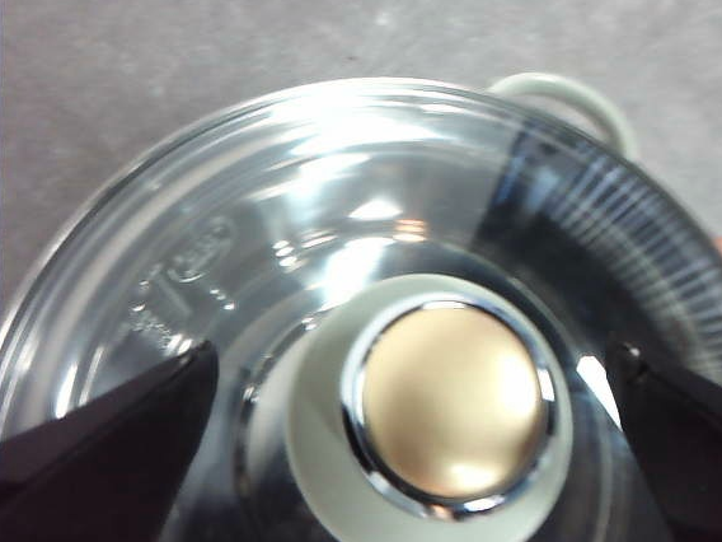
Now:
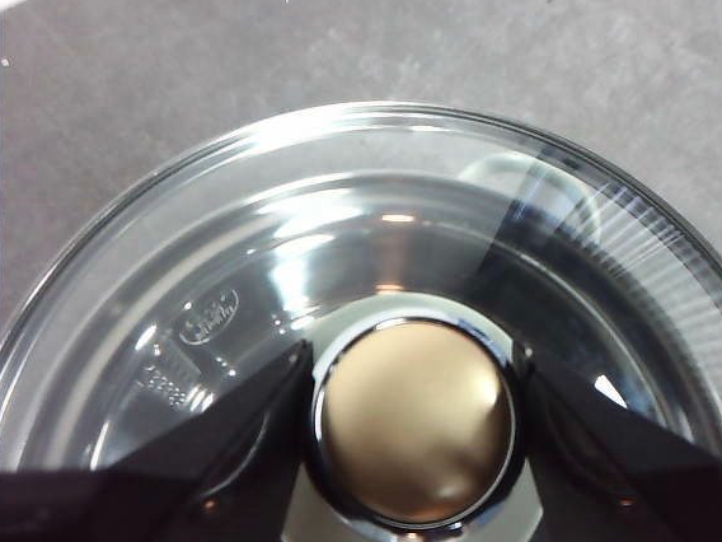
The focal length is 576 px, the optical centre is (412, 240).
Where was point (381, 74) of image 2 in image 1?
out of view
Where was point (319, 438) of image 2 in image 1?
moved
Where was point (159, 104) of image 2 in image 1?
[117, 11]
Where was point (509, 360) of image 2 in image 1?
moved
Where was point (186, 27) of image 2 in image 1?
out of view
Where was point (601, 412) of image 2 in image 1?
on the gripper
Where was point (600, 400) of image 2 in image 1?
on the gripper
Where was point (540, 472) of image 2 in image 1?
on the gripper
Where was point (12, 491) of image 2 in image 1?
on the gripper
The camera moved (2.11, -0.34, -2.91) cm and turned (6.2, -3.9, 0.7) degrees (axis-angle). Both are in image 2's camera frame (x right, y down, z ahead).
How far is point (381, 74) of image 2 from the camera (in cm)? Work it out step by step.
Same point in image 1: out of view, so can't triangulate
Depth by eye: about 45.1 cm
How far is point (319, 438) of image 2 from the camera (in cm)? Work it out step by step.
Same point in image 1: it moved, so can't triangulate
Depth by eye: about 10.8 cm
